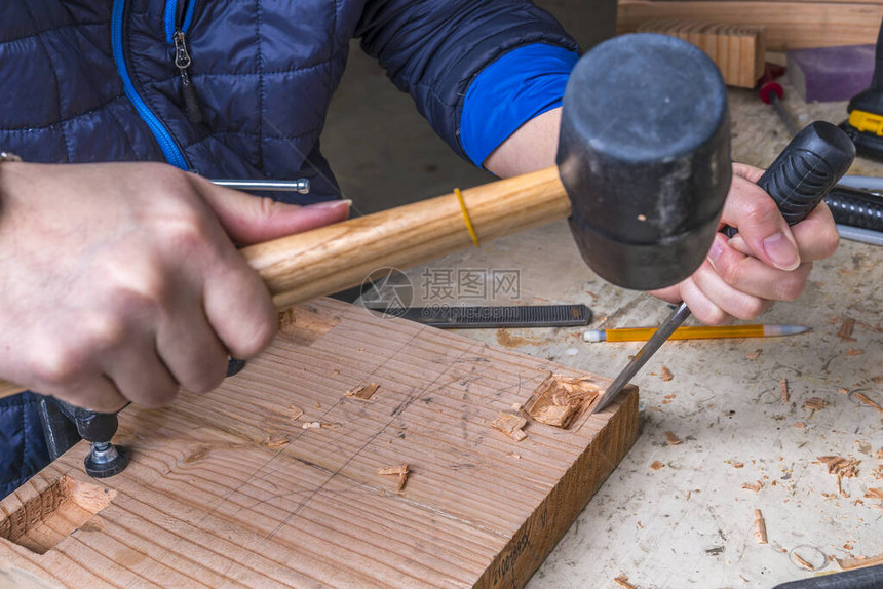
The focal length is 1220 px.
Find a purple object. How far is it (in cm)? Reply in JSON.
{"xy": [831, 72], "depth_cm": 117.9}
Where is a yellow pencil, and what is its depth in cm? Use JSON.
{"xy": [693, 331], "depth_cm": 86.7}
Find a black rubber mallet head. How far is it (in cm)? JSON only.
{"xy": [646, 158], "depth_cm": 59.1}
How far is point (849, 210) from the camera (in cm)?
94.7
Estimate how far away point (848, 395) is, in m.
0.806
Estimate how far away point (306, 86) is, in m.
0.912
